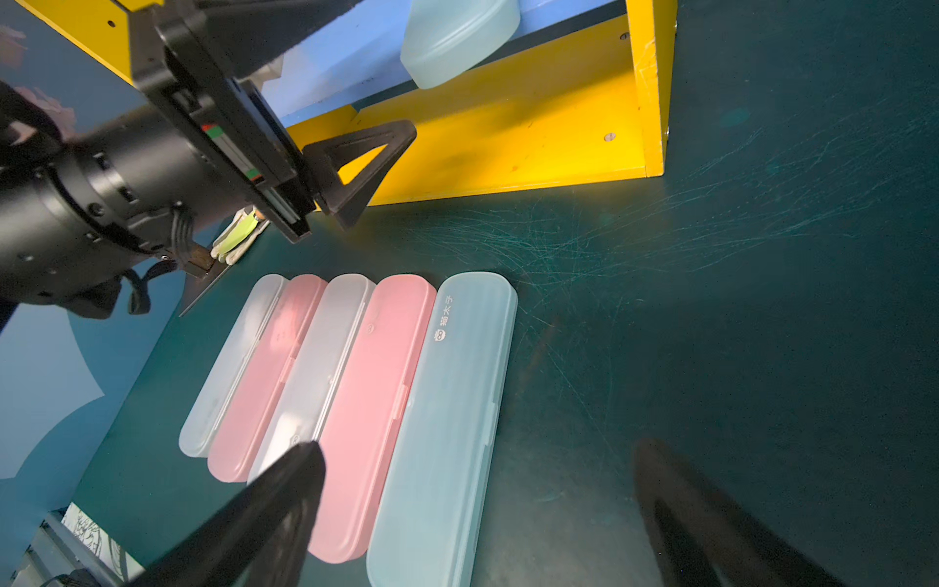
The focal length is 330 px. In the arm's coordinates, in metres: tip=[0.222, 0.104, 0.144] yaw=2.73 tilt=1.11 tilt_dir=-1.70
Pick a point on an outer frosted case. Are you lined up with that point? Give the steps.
Outer frosted case: pixel (298, 420)
Where the gripper would land if it went straight down: (591, 486)
Offset right in the picture: about -0.265 m
Offset up in the picture: about 0.051 m
Picture right, in the arm's axes = (cos(yaw), sin(yaw)) = (cos(2.73), sin(2.73)) = (-0.916, 0.400)
Picture up, in the arm's axes = (-sin(yaw), cos(yaw)) = (-0.400, -0.916)
Move = offset right * picture right + offset up * picture up = -0.265 * (-0.916, 0.400) + 0.051 * (-0.400, -0.916) = (0.222, -0.153) m
Target = tip + move = (0.222, 0.104) + (0.222, -0.153) = (0.444, -0.049) m
Length of the move = sqrt(0.222^2 + (-0.153)^2) = 0.270 m
Lined up (within 0.02 m)? 0.270 >= 0.02, so no
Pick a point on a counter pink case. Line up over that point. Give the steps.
Counter pink case: pixel (363, 422)
Where the gripper would land if it went straight down: (591, 486)
Offset right in the picture: about -0.179 m
Offset up in the picture: about 0.044 m
Picture right, in the arm's axes = (cos(yaw), sin(yaw)) = (cos(2.73), sin(2.73)) = (-0.916, 0.400)
Picture up, in the arm's axes = (-sin(yaw), cos(yaw)) = (-0.400, -0.916)
Move = offset right * picture right + offset up * picture up = -0.179 * (-0.916, 0.400) + 0.044 * (-0.400, -0.916) = (0.146, -0.112) m
Target = tip + move = (0.222, 0.104) + (0.146, -0.112) = (0.368, -0.008) m
Length of the move = sqrt(0.146^2 + (-0.112)^2) = 0.184 m
Lined up before moving (within 0.02 m)? 0.184 >= 0.02, so no
